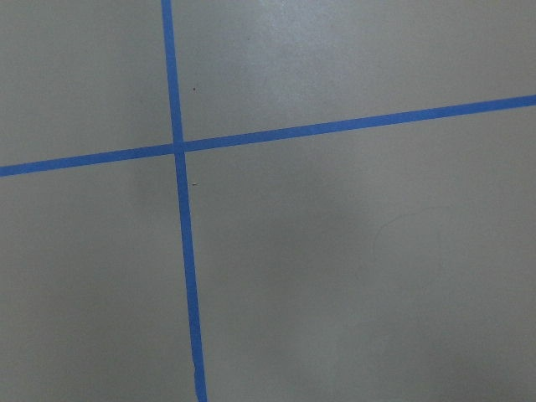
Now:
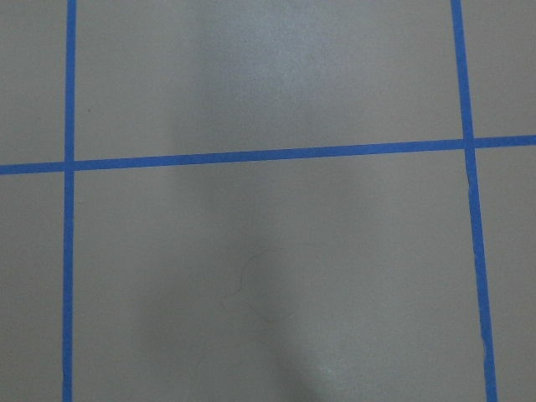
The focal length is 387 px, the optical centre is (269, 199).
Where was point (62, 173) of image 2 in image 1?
[172, 155]
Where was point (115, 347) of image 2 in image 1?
[247, 332]
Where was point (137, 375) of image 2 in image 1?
[274, 359]
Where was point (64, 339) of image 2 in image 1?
[192, 328]
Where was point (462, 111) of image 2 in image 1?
out of view
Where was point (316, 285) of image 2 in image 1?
[453, 249]
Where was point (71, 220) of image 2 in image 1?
[187, 203]
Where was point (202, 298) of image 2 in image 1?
[334, 273]
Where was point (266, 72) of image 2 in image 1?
[376, 35]
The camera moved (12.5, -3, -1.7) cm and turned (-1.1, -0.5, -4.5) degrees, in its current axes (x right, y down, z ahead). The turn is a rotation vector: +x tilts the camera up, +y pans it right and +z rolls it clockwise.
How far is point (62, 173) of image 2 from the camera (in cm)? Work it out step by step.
Match in image 1: (172, 155)
Lens distortion: small
Corrected for the turn = (172, 155) rotated by (1.1, 0.5, 4.5) degrees = (179, 140)
Shift in x = 179 − 62 = 117 px
Pixels from centre = 179 − 269 = -90 px
Depth = (focal length × move right − pixels from centre × move ahead) / shift = (387 × 12.5 − (-90) × (-1.7)) / 117 = (4837.5 − 153) / 117 = 4684.5 / 117 = 40.0 cm
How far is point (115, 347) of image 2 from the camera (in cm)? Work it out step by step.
Match in image 1: (247, 332)
Lens distortion: small
Corrected for the turn = (247, 332) rotated by (1.1, 0.5, 4.5) degrees = (241, 322)
Shift in x = 241 − 115 = 126 px
Pixels from centre = 241 − 269 = -28 px
Depth = (focal length × move right − pixels from centre × move ahead) / shift = (387 × 12.5 − (-28) × (-1.7)) / 126 = (4837.5 − 47.6) / 126 = 4789.9 / 126 = 38.0 cm
